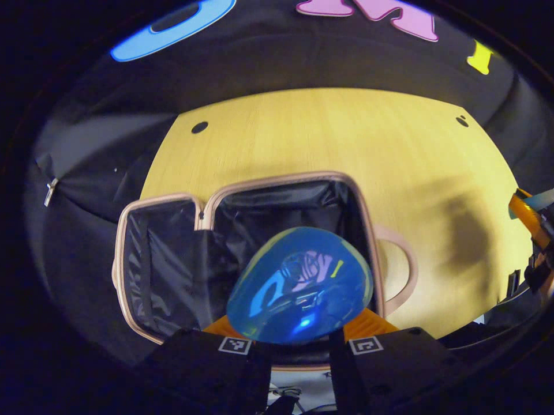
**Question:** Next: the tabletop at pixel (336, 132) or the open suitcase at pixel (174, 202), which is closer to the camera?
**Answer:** The open suitcase

